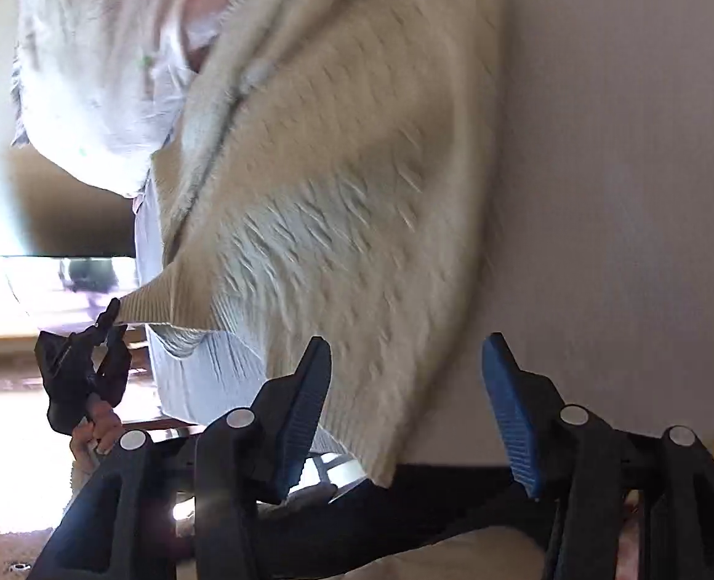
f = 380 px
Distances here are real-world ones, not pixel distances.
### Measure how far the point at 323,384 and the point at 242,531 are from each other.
62 mm

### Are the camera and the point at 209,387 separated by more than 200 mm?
yes

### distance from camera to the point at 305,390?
96 mm

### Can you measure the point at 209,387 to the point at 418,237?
360 mm

